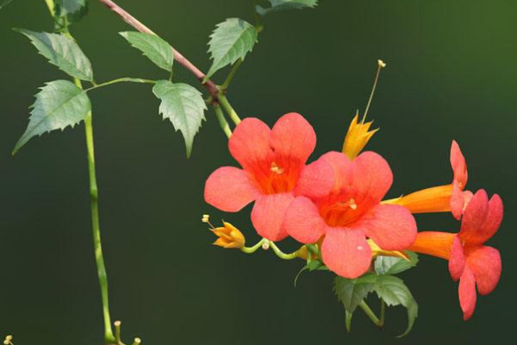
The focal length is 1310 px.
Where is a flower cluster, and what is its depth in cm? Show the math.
Position in the image: (351, 203)
Opposite edges: (220, 167), (496, 250)
Apparent span = sqrt((496 - 220)^2 + (250 - 167)^2) = 288 px
Real span: about 14.9 cm
Distance = focal length * real span / apparent span = 1310 * 14.9 / 288 = 67.8 cm
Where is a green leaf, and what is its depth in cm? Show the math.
Position in the image: (55, 109)
Opposite edges: (13, 150), (82, 90)
Apparent span = sqrt((82 - 13)^2 + (150 - 90)^2) = 91 px
Real span: about 4.8 cm
Distance = focal length * real span / apparent span = 1310 * 4.8 / 91 = 69.1 cm
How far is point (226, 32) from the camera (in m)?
0.720
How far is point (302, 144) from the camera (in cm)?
67.6
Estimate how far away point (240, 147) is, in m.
0.678
